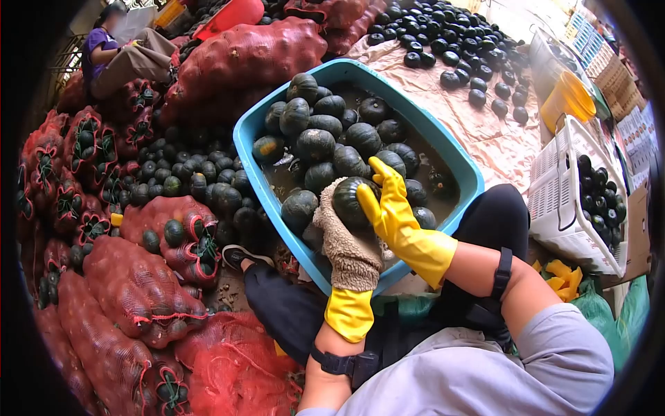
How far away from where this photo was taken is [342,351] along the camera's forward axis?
0.925ft

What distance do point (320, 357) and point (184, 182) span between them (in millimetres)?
831

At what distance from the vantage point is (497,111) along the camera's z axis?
74.5 cm

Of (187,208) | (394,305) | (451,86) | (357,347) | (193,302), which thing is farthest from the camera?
(451,86)

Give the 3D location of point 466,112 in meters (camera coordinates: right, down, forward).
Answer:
(0.582, -0.423, 0.787)

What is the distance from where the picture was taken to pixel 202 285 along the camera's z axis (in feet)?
2.102

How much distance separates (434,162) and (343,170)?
0.272 meters

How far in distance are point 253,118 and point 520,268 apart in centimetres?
72.1

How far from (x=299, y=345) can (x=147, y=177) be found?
38.65 inches

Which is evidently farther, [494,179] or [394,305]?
[494,179]

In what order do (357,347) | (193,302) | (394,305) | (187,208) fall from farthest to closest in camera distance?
(187,208) → (193,302) → (394,305) → (357,347)

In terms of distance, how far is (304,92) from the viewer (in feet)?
1.691

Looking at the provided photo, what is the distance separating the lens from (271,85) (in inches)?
33.43

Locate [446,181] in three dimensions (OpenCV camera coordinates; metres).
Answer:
(0.277, -0.059, 0.501)

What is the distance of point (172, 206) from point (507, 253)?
40.30 inches

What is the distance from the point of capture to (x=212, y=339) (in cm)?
55.7

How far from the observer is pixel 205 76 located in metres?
0.639

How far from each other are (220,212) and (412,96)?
3.114 ft

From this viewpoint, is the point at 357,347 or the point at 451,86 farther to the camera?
the point at 451,86

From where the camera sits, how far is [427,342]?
305 mm

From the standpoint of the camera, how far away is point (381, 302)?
0.492m

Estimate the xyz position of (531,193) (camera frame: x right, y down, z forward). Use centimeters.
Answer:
(80.3, -4.4, 61.6)
